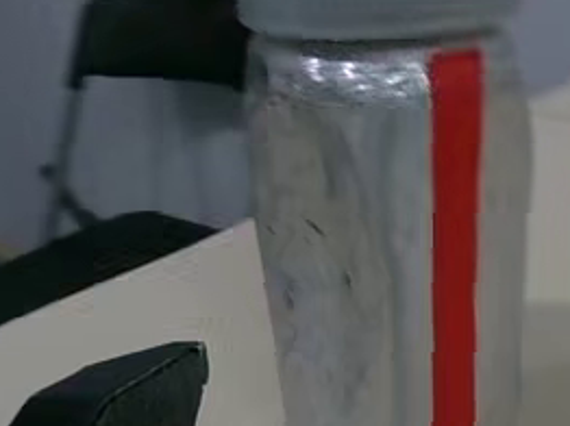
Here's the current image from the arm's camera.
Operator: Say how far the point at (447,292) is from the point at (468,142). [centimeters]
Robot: 2.8
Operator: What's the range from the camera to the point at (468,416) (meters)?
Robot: 0.166
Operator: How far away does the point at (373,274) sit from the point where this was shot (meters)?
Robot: 0.159
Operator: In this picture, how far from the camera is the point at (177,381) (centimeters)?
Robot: 9.6
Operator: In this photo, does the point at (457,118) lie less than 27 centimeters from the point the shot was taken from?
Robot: yes
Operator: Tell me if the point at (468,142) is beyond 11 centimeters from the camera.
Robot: yes
